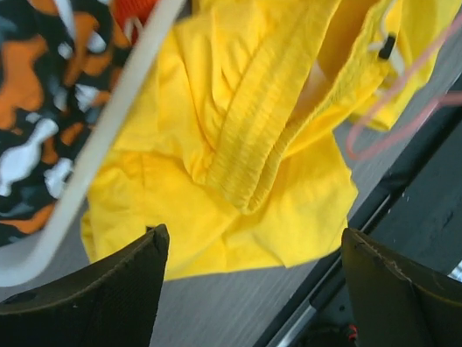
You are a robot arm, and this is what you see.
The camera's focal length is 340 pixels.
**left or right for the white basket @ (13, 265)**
Should be left.

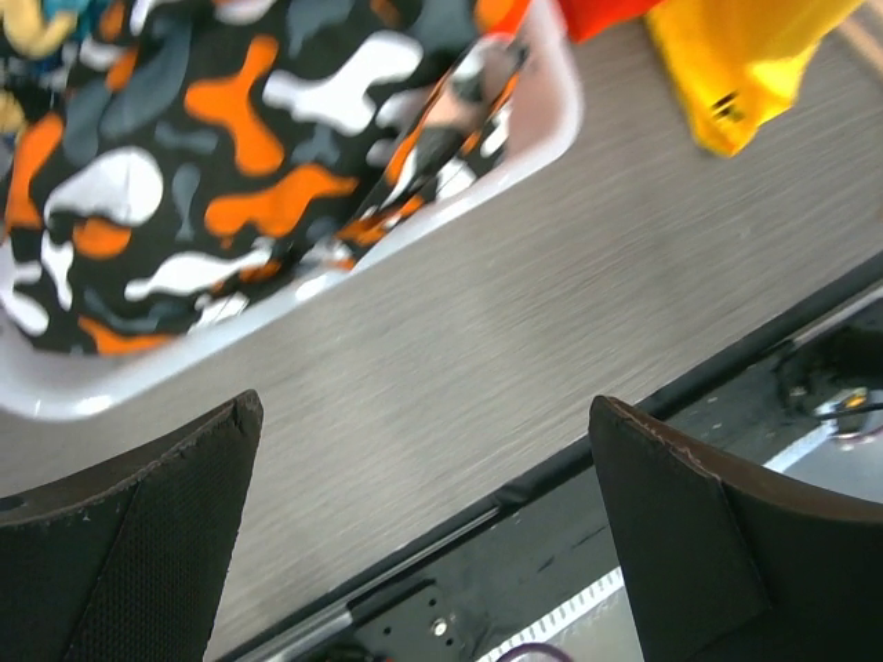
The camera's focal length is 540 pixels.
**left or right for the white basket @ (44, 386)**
Should be left.

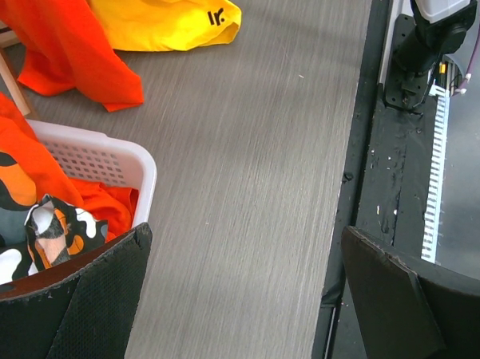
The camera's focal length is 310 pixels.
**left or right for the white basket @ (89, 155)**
Should be left.

